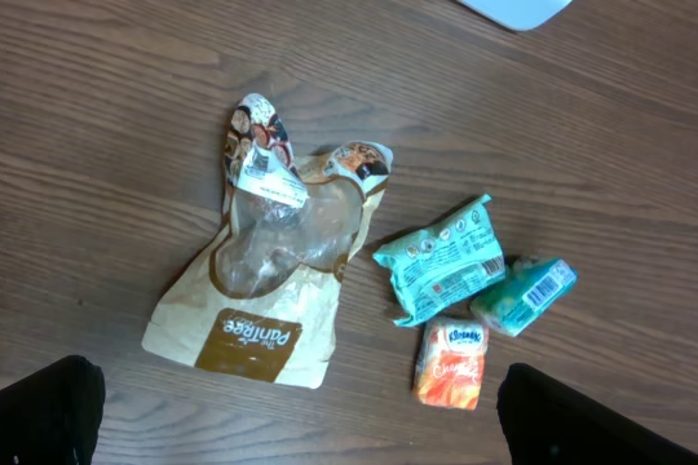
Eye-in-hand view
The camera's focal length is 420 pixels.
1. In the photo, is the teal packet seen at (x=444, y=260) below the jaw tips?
No.
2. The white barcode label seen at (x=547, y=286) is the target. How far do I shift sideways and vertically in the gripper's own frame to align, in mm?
It's 204 mm right and 116 mm down.
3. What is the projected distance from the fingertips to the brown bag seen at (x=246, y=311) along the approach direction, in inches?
7.3 in forward.
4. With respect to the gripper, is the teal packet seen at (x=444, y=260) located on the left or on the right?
The teal packet seen at (x=444, y=260)? right.
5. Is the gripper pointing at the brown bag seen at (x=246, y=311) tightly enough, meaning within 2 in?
No.
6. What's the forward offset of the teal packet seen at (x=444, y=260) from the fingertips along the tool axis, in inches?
Close to 9.3 in.
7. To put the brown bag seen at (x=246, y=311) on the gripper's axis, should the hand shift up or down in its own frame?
To aim directly at the brown bag seen at (x=246, y=311), the end effector must shift, in its own frame, down.
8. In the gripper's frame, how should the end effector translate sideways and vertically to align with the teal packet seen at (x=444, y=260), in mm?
Move the gripper 123 mm right and 103 mm down.
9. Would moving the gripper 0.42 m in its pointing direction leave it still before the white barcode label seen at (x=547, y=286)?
No.
